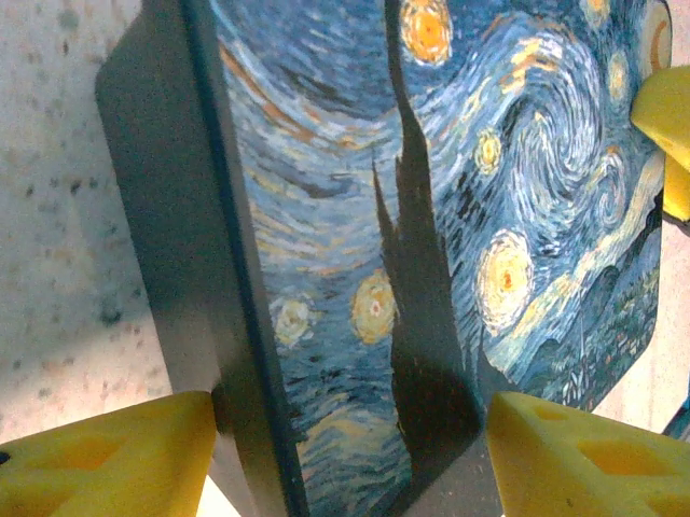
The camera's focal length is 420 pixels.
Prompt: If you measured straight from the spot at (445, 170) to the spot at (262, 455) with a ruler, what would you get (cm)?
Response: 5.8 centimeters

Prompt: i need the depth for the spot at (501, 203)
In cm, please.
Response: 8.7 centimeters

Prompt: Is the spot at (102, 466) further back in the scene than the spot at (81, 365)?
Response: no

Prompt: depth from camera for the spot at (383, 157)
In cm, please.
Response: 6.5 centimeters

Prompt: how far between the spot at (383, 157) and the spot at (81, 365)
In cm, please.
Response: 9.7 centimeters

